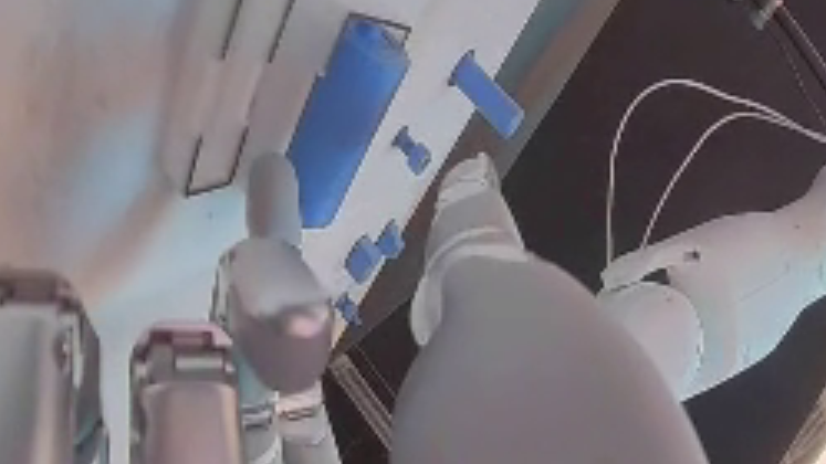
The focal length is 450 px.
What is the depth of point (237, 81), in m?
0.11
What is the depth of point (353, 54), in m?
0.13
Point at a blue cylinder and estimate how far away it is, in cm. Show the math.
Location: (359, 84)
Edges: (305, 104), (374, 137)
Span in pixels = √((374 - 305)² + (137 - 104)²) = 76 px
True span ≈ 2.4 cm
Distance from the camera = focal length × true span / span in pixels = 450 × 2.4 / 76 = 14.2 cm
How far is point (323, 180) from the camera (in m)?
0.15
